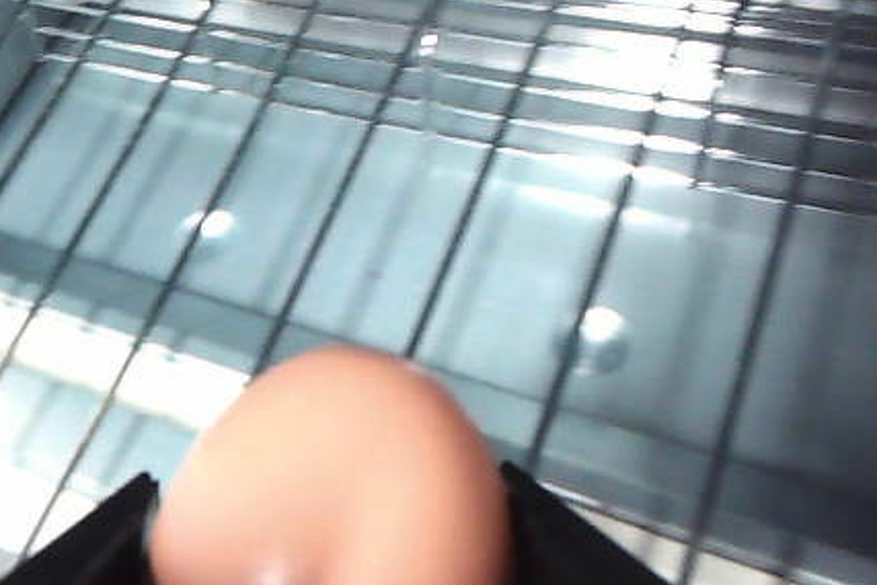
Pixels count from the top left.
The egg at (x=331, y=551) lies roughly 3.4 cm from the fingertips.
